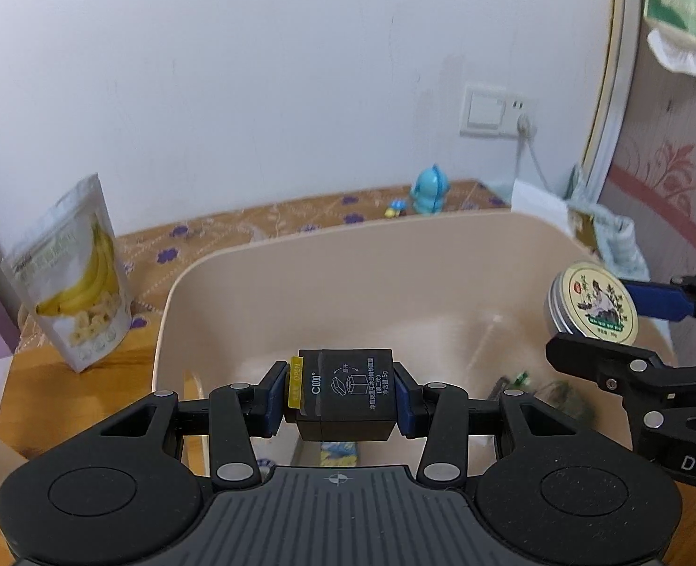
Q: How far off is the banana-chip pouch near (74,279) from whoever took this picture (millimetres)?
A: Around 233 mm
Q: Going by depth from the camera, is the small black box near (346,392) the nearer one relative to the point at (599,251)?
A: Yes
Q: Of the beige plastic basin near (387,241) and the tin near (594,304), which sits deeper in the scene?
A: The beige plastic basin
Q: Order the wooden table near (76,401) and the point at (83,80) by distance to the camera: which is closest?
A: The wooden table near (76,401)
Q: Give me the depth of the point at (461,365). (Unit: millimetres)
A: Around 291 mm
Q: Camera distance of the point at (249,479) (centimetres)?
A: Around 5.8 cm
